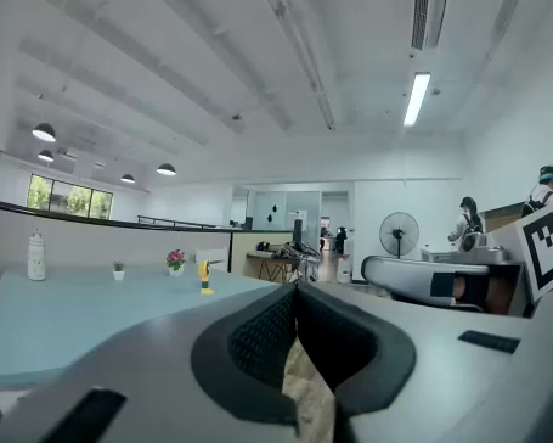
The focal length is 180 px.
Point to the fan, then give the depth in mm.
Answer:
[398,234], 2886 mm

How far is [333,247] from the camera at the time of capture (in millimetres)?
5593

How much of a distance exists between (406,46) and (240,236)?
3.213 m

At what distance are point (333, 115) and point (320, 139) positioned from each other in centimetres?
85.9

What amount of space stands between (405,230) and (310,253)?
1977 millimetres

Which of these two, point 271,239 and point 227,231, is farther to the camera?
point 271,239

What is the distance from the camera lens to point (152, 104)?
3381mm

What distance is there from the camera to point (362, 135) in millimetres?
3512

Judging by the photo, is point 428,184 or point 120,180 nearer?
point 428,184

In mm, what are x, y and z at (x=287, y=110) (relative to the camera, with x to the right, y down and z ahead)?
(217, -2474, 3612)

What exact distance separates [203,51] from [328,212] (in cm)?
529.5

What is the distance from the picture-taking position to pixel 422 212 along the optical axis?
292.9 centimetres

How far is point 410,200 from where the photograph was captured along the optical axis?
304.8cm

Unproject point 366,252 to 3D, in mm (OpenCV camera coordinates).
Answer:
(1769, 656, 3418)

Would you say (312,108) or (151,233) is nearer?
(151,233)

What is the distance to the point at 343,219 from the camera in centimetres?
553.5

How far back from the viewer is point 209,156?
539.0 centimetres

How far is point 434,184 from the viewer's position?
2.819 meters
